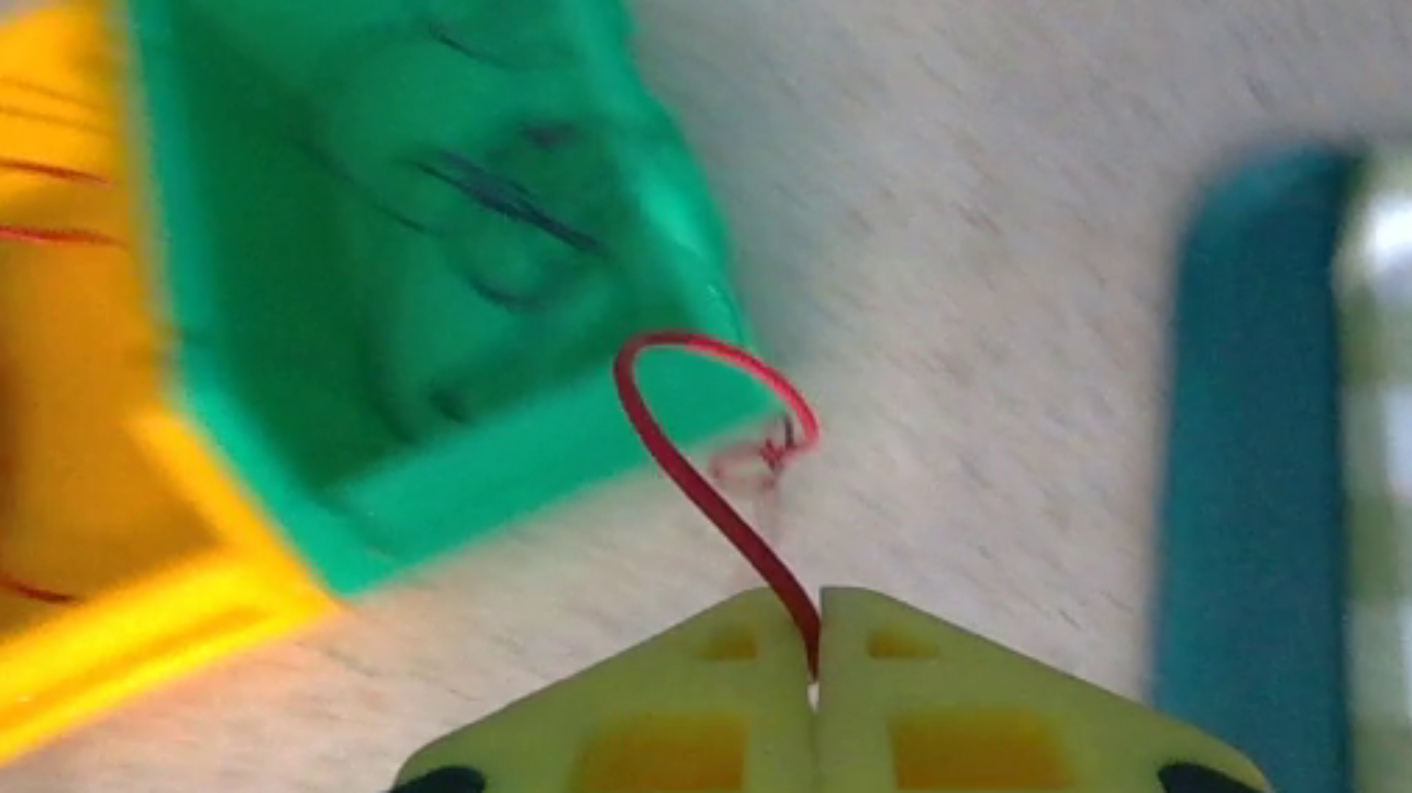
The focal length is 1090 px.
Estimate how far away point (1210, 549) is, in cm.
25.5
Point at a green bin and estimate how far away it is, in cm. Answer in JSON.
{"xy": [408, 207], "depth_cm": 33.4}
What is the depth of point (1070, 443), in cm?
27.6
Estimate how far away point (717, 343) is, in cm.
25.1
